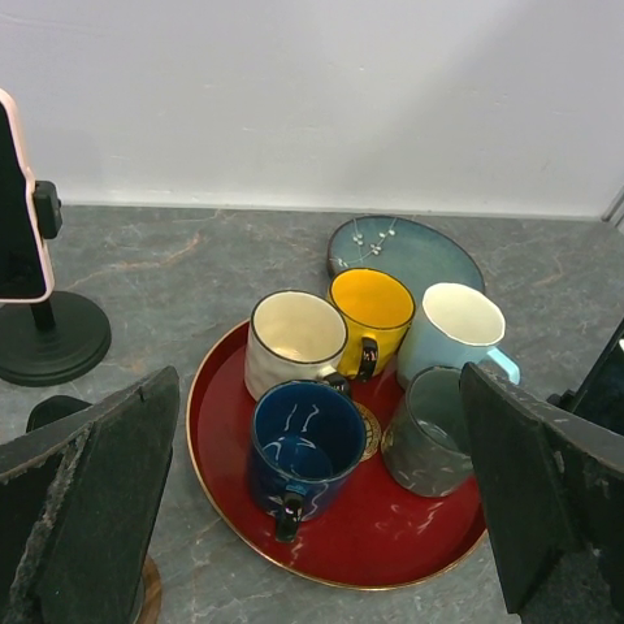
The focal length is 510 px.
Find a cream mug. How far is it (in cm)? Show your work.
Location: (298, 334)
Edges: (248, 345), (346, 343)
Size in the image = √((346 − 248)² + (345 − 343)²) = 98 px
Real size ≈ 8.7 cm
Depth = focal length × real size ÷ size in the image = 510 × 8.7 ÷ 98 = 45.3 cm
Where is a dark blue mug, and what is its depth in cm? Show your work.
Location: (307, 428)
Edges: (260, 506), (334, 390)
Size in the image = √((334 − 260)² + (506 − 390)²) = 138 px
Real size ≈ 10.9 cm
Depth = focal length × real size ÷ size in the image = 510 × 10.9 ÷ 138 = 40.3 cm
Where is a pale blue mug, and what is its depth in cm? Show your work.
Location: (456, 328)
Edges: (406, 336), (504, 332)
Size in the image = √((504 − 406)² + (336 − 332)²) = 98 px
Real size ≈ 9.0 cm
Depth = focal length × real size ÷ size in the image = 510 × 9.0 ÷ 98 = 46.8 cm
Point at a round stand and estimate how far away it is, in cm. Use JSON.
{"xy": [47, 343], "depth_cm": 46.9}
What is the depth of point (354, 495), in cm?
44.7
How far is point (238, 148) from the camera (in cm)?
68.4
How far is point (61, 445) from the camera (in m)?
0.088
